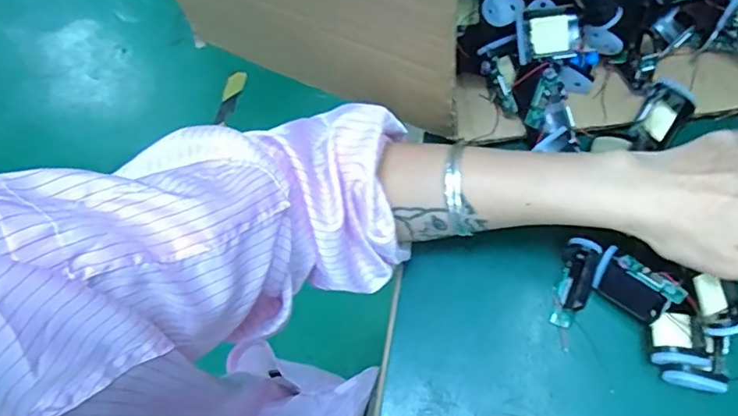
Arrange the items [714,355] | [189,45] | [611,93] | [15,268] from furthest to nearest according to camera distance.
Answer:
[189,45], [611,93], [714,355], [15,268]

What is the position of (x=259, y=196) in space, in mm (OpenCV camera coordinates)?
(-52, -6, 285)

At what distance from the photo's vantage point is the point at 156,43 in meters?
1.532

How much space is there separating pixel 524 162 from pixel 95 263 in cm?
22.5

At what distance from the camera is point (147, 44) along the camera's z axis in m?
1.542

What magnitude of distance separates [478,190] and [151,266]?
0.181m

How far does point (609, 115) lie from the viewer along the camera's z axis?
409 mm

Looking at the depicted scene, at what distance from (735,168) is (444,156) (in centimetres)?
17.0

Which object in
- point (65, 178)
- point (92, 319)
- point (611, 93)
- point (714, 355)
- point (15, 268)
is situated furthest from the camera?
point (611, 93)

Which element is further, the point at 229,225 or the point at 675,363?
the point at 675,363

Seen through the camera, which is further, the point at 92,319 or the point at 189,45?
the point at 189,45

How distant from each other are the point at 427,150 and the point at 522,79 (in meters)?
0.103

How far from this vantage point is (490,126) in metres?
0.406

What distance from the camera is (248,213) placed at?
10.88 inches

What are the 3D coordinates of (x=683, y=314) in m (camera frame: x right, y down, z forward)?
(0.205, 0.070, 0.342)

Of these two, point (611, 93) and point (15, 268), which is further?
point (611, 93)

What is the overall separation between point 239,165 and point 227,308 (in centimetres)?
7.5

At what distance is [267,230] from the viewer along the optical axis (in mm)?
284

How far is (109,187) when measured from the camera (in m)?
0.251

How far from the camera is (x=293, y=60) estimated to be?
41.9cm

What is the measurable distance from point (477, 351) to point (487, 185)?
0.116m

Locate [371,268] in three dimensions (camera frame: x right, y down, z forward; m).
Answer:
(0.003, 0.039, 0.358)

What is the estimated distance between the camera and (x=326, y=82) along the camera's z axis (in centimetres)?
42.2
